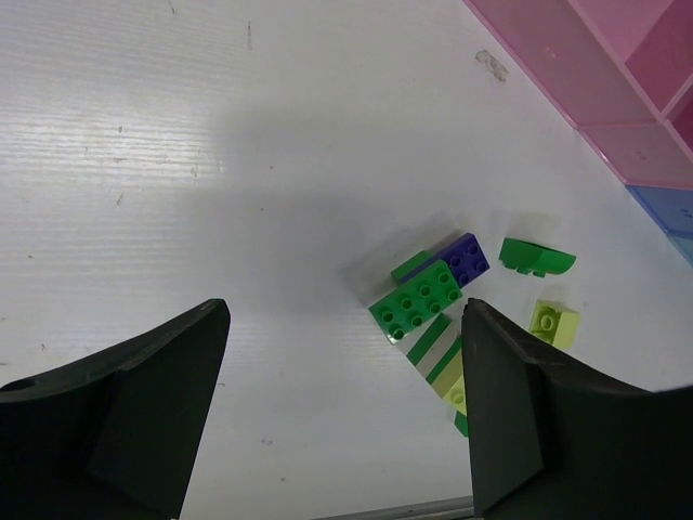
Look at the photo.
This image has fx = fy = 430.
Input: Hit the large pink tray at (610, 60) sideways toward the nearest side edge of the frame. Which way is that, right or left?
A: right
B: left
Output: A
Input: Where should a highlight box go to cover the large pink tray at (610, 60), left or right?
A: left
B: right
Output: B
